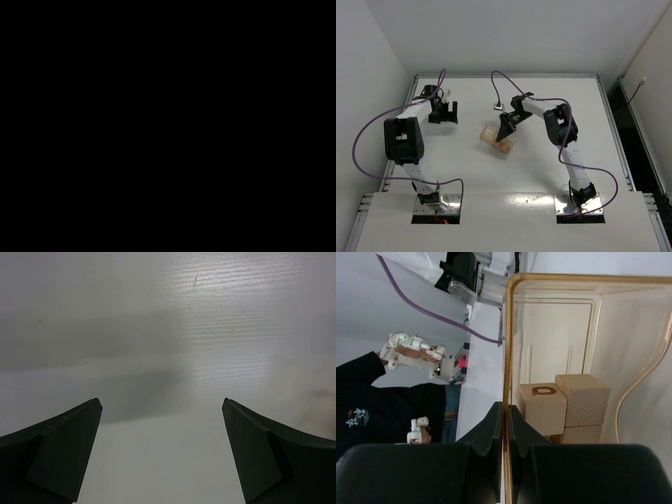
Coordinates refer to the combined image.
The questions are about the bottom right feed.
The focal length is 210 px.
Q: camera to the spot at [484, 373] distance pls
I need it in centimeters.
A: Somewhere near 61.3 cm.
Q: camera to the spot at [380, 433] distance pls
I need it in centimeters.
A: Somewhere near 85.3 cm.
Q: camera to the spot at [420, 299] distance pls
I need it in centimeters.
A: Somewhere near 141.5 cm.
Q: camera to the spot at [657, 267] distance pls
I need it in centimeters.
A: Somewhere near 16.2 cm.
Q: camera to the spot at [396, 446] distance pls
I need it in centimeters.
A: Somewhere near 3.4 cm.
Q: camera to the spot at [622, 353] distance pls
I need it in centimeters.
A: Somewhere near 19.9 cm.
